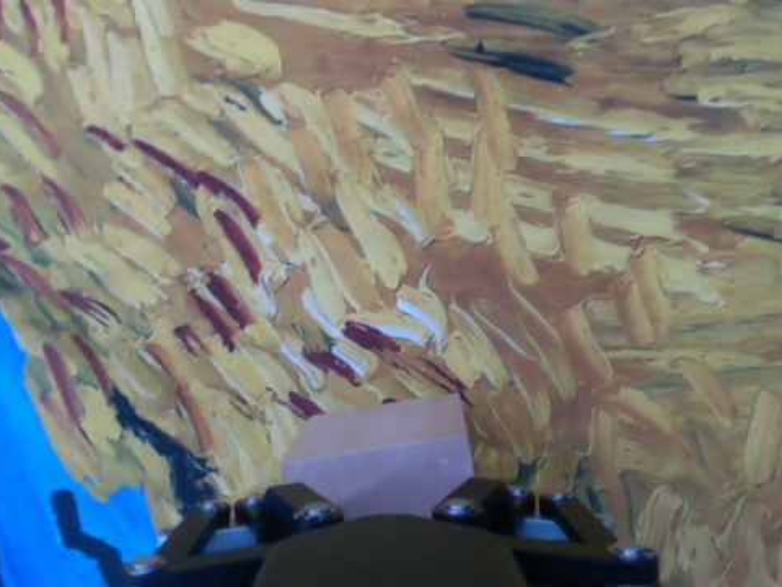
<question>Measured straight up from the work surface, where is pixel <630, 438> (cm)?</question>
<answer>0.0 centimeters</answer>
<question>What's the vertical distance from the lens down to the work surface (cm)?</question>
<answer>30.7 centimeters</answer>
